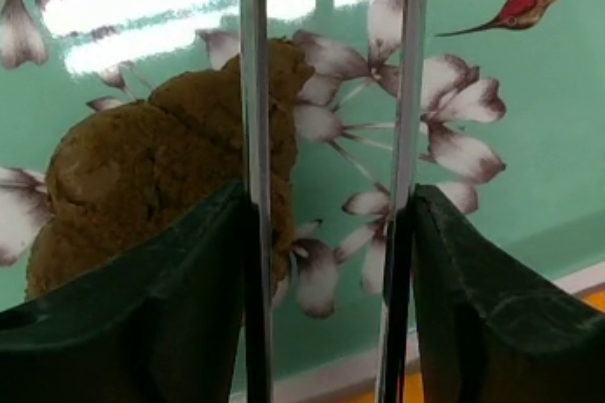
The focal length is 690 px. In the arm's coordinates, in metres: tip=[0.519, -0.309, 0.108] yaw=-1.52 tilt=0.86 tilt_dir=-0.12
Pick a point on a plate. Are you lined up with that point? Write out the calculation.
Plate: at (602, 124)
Where the gripper would land if lowered vertically: (294, 161)
Offset right in the image: about 0.112 m
Offset up in the image: about 0.011 m
Image right, in the arm's axes = (cos(yaw), sin(yaw)) = (cos(-1.52), sin(-1.52)) = (0.051, -0.999)
Image up, in the arm's axes = (-sin(yaw), cos(yaw)) = (0.999, 0.051)
Move = offset right * image right + offset up * image up = 0.112 * (0.051, -0.999) + 0.011 * (0.999, 0.051) = (0.017, -0.111) m
Target = tip + move = (0.519, -0.309) + (0.017, -0.111) = (0.536, -0.420) m
Distance to move = sqrt(0.017^2 + (-0.111)^2) = 0.112 m
Lined up (within 0.02 m)? 0.112 >= 0.02, so no
